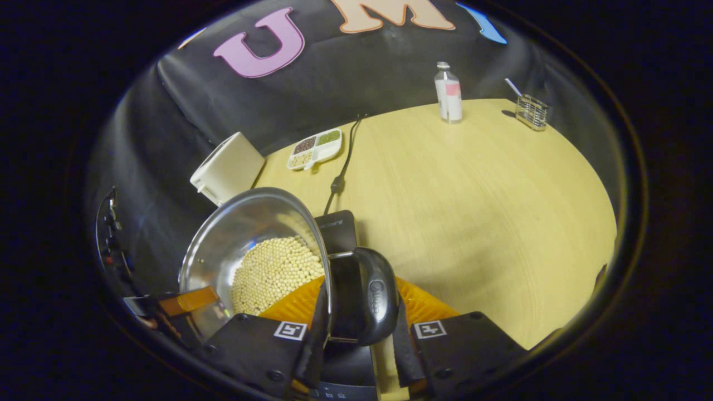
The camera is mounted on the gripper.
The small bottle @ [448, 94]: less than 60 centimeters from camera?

Yes.

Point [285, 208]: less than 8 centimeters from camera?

No.

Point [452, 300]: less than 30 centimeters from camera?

Yes.

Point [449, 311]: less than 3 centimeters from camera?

No.

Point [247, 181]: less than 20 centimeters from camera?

No.

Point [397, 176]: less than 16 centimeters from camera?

No.

